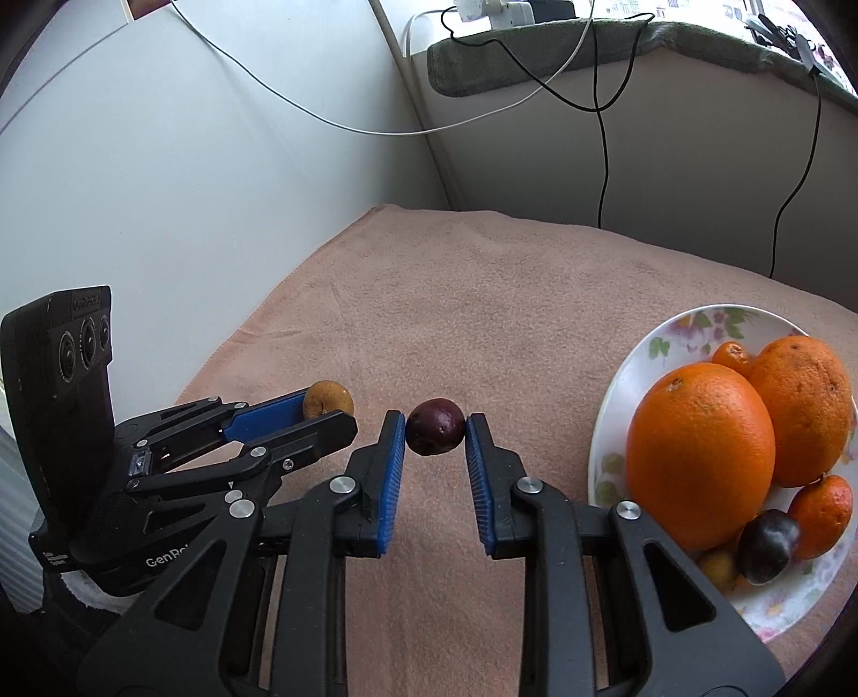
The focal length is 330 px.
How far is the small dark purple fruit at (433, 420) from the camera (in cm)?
12.6
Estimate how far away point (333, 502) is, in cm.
7.1
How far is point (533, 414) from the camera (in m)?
0.17
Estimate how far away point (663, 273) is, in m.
0.20
